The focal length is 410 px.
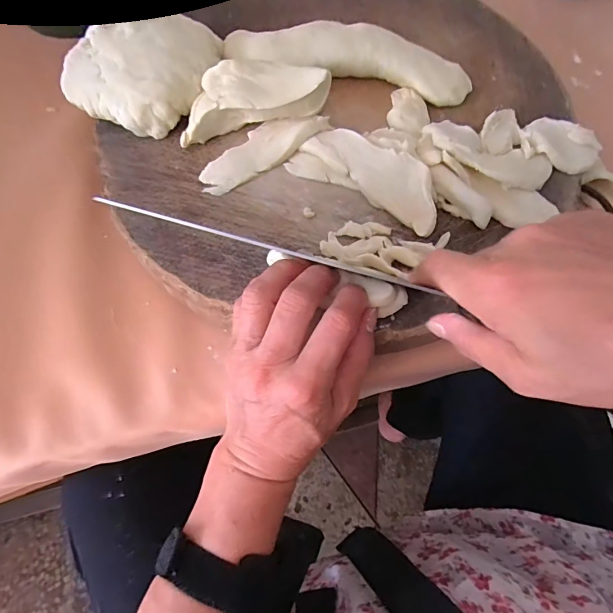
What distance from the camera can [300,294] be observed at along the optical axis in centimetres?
21.4

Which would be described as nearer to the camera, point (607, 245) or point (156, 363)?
point (607, 245)

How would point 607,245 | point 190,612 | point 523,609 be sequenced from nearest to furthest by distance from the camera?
point 607,245 → point 190,612 → point 523,609

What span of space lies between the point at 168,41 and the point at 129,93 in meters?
0.050

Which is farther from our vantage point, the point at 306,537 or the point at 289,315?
the point at 306,537

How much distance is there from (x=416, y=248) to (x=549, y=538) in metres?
0.272

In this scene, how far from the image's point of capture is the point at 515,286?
15.2 cm

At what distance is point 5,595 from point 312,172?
1.042 meters

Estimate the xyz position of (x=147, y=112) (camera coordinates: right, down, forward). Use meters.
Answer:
(-0.109, -0.133, 0.283)

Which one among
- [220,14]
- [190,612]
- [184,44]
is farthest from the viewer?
[220,14]

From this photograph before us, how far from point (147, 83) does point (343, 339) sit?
0.726ft

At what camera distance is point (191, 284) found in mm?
259

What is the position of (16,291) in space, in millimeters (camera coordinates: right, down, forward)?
(-205, -11, 291)

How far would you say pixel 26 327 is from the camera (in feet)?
0.925

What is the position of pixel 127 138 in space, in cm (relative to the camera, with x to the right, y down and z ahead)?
(-13.1, -12.3, 30.1)

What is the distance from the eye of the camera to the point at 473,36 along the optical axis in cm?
34.5

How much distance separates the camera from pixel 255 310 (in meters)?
0.220

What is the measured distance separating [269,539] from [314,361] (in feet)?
0.359

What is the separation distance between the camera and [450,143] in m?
0.282

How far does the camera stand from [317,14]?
0.356 m

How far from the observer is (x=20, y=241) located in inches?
12.07

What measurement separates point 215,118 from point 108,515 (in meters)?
0.327

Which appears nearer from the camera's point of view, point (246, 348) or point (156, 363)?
point (246, 348)
